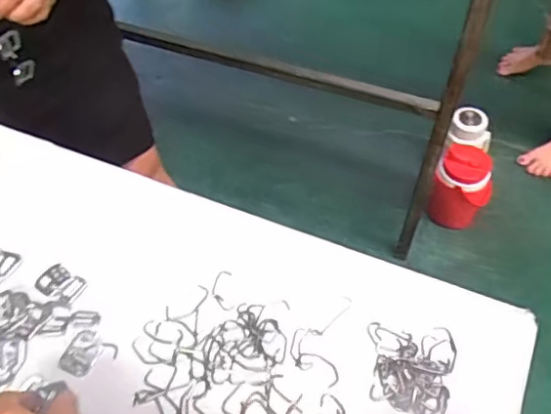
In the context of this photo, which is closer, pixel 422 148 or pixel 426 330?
pixel 426 330

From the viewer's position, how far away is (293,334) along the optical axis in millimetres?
475

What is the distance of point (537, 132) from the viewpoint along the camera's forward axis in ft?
5.532

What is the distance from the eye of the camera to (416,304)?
48.8 centimetres

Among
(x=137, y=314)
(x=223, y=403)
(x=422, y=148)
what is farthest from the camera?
(x=422, y=148)

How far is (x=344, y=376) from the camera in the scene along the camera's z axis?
0.454 m

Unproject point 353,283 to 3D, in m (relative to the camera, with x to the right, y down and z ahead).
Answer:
(0.068, 0.067, 0.502)

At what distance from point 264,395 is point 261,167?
122.7cm

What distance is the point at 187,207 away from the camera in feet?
1.818

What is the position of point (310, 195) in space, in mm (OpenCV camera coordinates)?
(98, -32, 1635)

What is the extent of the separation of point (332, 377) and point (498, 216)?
1181 millimetres

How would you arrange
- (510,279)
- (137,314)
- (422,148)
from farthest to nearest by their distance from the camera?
(422,148), (510,279), (137,314)

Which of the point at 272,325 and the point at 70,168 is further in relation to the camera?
the point at 70,168

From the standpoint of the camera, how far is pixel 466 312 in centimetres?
48.3

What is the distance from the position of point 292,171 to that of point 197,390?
4.074 ft

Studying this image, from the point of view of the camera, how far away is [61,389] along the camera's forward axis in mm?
446

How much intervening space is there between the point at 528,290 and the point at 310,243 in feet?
3.486

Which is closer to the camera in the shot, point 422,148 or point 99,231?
point 99,231

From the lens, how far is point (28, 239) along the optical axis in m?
0.538

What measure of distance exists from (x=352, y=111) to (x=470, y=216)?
1.559 ft

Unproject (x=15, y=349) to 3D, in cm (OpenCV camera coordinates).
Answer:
(-21.0, 11.5, 46.7)

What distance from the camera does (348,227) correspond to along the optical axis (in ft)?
4.970
